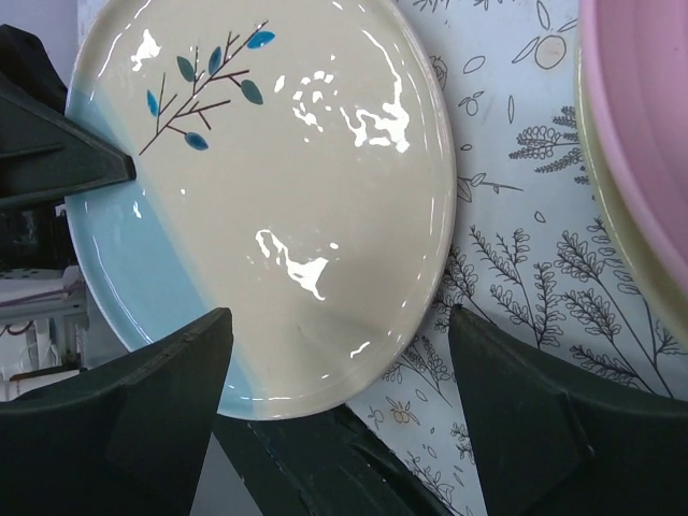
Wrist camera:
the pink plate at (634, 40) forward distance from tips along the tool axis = 0.3 in
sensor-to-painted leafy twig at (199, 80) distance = 7.4 in
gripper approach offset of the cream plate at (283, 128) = 2.9 in
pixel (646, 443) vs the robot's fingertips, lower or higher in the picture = Lower
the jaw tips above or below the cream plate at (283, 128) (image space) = Below
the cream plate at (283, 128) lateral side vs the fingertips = Left
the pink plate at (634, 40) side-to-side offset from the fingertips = Right 2.4 in
